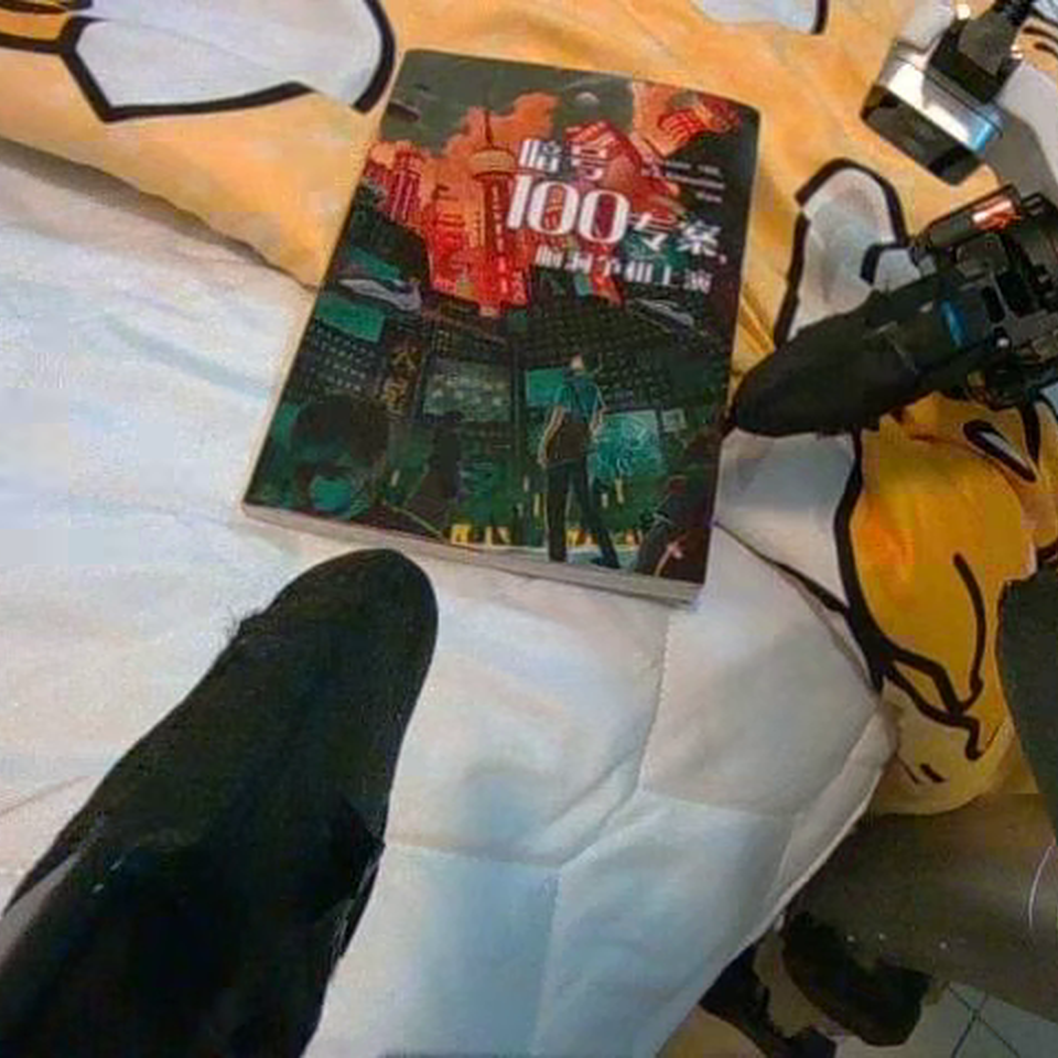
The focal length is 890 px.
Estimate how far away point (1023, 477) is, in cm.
32.4
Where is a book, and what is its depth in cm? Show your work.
Location: (523, 307)
Edge pixels: (329, 265), (731, 357)
Apparent size = √((731 − 329)² + (357 − 265)²) = 412 px
Actual size ≈ 13.8 cm
Distance = focal length × actual size ÷ apparent size = 890 × 13.8 ÷ 412 = 29.8 cm
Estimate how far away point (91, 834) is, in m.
0.059
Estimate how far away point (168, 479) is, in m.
0.268
